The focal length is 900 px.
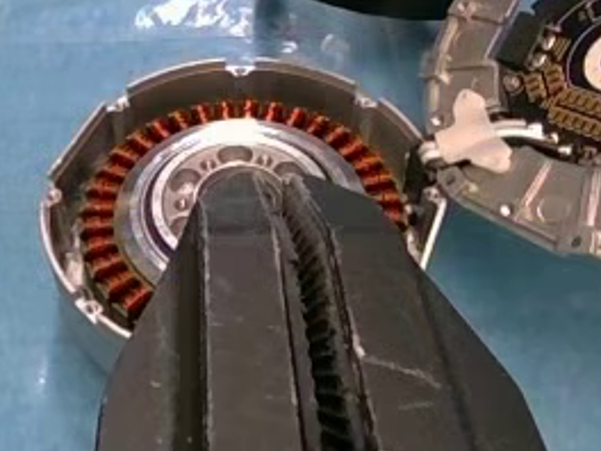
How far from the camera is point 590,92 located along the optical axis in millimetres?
209

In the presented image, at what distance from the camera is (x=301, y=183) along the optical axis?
92 millimetres

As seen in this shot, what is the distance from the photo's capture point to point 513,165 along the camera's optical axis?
0.211m

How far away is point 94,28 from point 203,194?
0.221 meters

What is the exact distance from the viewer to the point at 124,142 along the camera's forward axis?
23.1 centimetres

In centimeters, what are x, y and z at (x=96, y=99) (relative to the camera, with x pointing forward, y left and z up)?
(27.1, 6.2, 3.8)

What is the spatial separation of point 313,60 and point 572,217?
0.116 meters

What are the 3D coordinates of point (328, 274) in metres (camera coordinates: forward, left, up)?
(0.079, -0.002, -0.004)

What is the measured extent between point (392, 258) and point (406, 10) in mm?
213

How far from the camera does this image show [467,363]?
0.074 metres

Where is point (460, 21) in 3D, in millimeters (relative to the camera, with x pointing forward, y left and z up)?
(232, -40, 51)

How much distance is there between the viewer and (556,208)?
20.1 cm

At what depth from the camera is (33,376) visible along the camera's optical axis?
0.213 m

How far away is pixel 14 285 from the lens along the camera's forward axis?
0.228 metres

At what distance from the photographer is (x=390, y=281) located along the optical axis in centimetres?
8.0

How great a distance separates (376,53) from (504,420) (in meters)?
0.232
